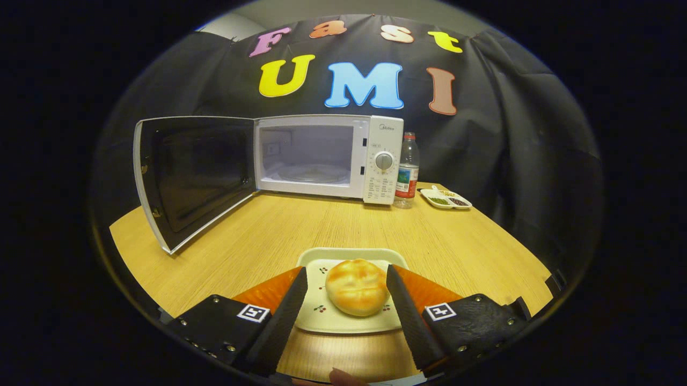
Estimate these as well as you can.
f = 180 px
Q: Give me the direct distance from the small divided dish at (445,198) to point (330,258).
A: 0.457 meters
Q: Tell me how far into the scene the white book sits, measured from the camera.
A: white book not found
